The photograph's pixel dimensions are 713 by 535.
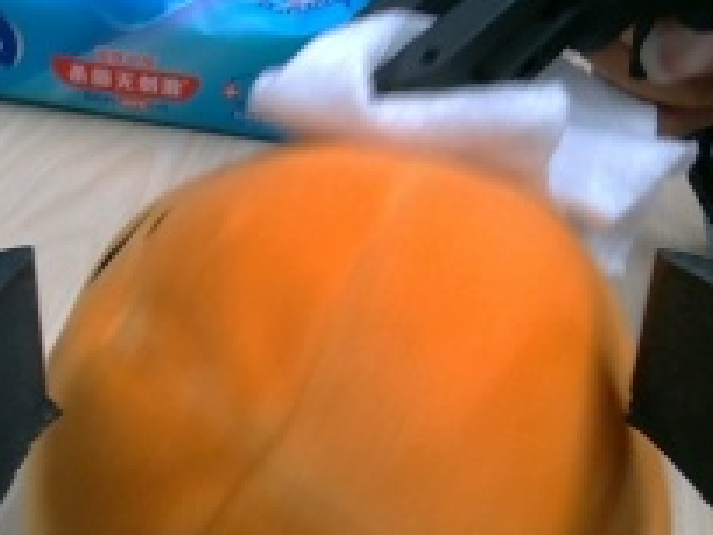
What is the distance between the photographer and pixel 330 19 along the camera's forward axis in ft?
0.99

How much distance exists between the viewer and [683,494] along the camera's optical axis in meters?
0.24

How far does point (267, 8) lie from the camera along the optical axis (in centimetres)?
30.3

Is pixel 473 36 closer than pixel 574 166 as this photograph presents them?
Yes

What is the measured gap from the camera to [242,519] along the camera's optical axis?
7.5 cm

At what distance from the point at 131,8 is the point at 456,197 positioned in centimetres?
23.4

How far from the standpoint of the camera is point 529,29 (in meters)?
0.14

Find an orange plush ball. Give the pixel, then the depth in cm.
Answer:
(319, 515), 7.4 cm

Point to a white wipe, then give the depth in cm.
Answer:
(512, 124), 13.9 cm

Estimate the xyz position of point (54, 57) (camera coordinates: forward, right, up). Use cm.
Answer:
(29.7, -12.4, 8.6)

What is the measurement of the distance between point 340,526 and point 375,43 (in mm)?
87

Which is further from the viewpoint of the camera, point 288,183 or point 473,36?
point 473,36

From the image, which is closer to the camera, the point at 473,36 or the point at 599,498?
the point at 599,498

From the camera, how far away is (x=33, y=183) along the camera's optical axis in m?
0.28

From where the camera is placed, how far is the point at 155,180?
0.978ft

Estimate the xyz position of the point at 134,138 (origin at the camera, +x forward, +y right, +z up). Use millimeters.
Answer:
(316, -96, 56)

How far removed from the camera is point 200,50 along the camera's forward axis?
298 mm

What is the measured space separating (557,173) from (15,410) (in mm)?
122

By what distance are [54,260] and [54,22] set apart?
0.335ft
